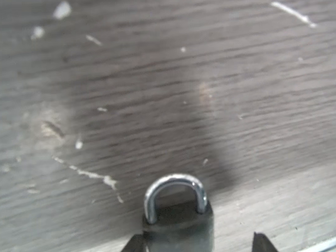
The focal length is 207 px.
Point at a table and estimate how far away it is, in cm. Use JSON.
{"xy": [213, 65], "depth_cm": 7.2}
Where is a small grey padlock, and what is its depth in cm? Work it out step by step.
Location: (179, 240)
Endpoints: (142, 229), (212, 209)
Span in the image = √((212 - 142)² + (229 - 209)²) = 73 px
Actual span ≈ 3.2 cm
Depth = focal length · actual span / span in the image = 207 · 3.2 / 73 = 9.1 cm
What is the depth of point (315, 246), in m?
0.168
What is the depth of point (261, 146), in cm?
9.7
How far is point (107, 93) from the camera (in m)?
0.066
